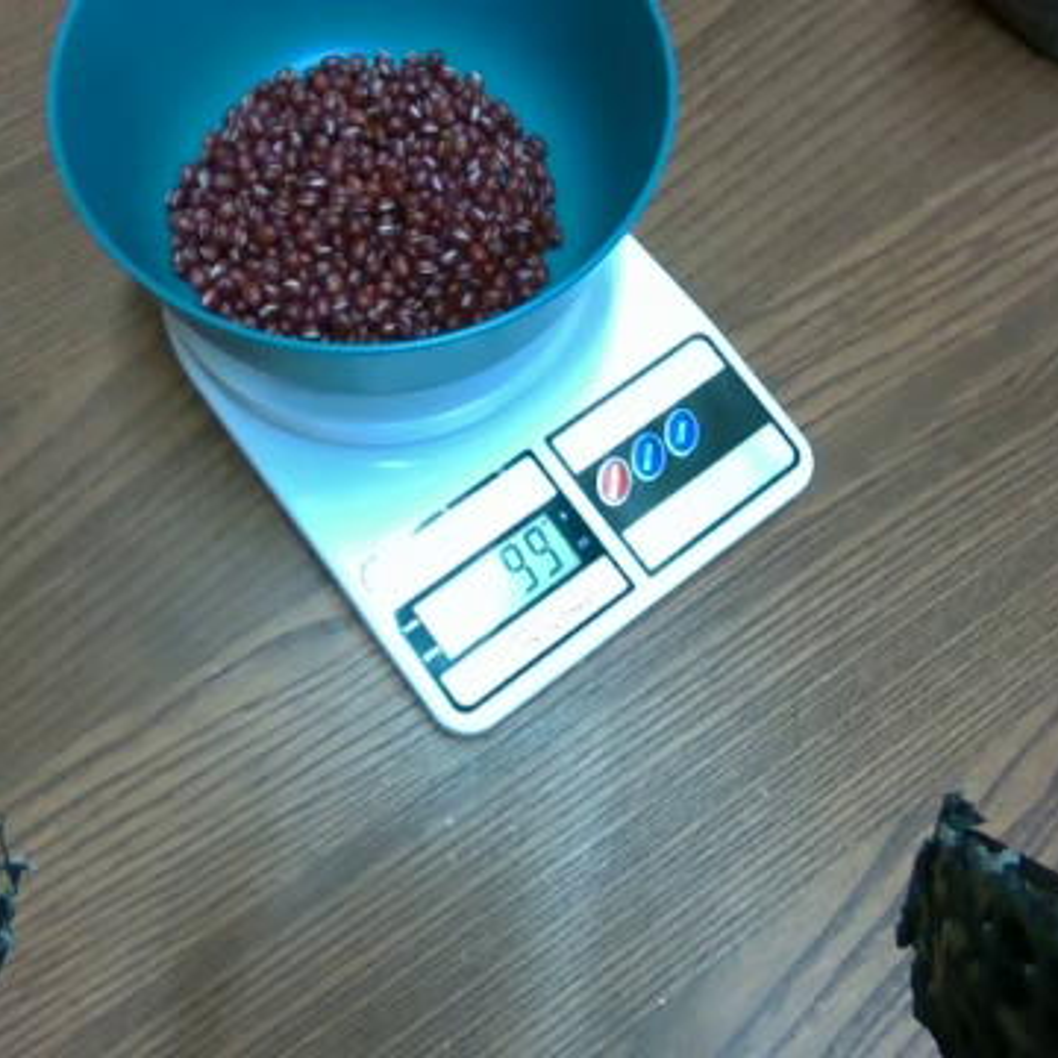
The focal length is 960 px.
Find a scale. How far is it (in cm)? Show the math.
Location: (509, 501)
Opposite edges: (305, 539), (665, 274)
Apparent size = √((665 - 305)² + (539 - 274)²) = 447 px
Physical size ≈ 15.1 cm
Depth = focal length · physical size / apparent size = 960 · 15.1 / 447 = 32.4 cm
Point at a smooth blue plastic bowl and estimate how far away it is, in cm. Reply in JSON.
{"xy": [574, 57], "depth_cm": 29.9}
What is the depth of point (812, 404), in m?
0.337
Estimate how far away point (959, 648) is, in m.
0.311
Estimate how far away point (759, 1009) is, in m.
0.277
